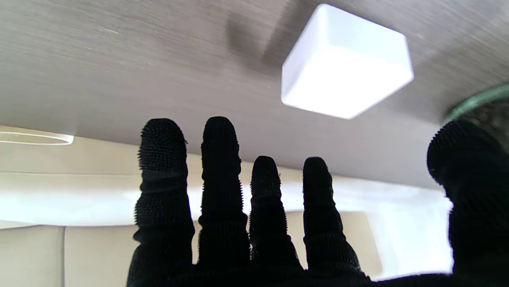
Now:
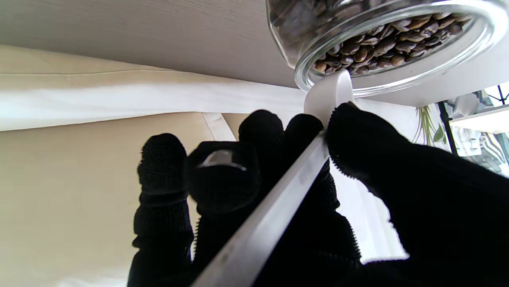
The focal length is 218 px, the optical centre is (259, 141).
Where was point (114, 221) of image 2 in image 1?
out of view
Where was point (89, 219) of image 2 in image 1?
out of view
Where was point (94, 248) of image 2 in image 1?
out of view
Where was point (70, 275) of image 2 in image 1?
out of view
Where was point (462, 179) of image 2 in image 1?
on the gripper
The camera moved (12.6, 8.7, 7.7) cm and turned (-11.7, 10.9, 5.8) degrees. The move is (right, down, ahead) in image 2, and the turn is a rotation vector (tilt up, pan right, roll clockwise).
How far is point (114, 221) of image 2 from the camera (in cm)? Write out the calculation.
In image 1: out of view, so can't triangulate
Depth by eye ≈ 26.6 cm
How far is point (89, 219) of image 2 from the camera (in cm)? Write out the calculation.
In image 1: out of view, so can't triangulate
Depth by eye ≈ 25.6 cm
